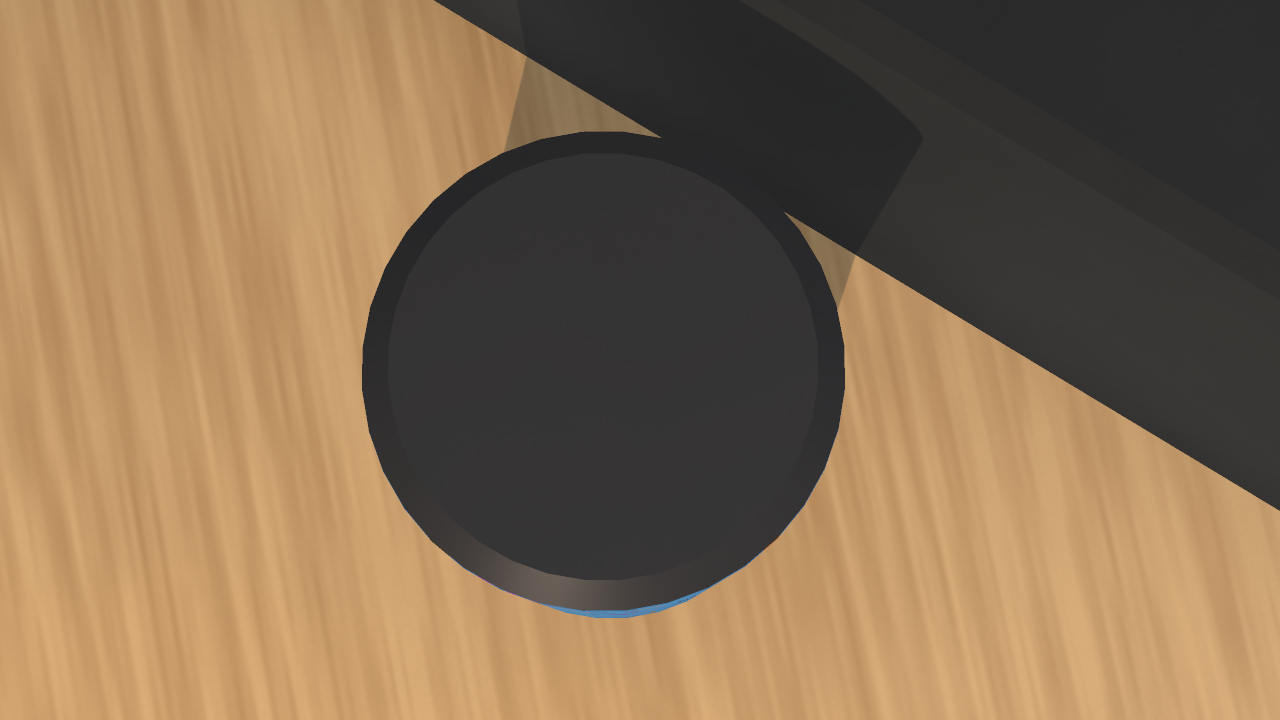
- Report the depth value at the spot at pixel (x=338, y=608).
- 40.5 cm.
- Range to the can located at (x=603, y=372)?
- 28.8 cm.
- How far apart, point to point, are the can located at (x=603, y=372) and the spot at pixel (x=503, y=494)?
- 2.1 cm.
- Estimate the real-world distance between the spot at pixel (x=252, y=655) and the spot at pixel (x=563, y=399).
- 14.1 cm.
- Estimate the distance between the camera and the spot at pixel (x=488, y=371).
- 28.8 cm.
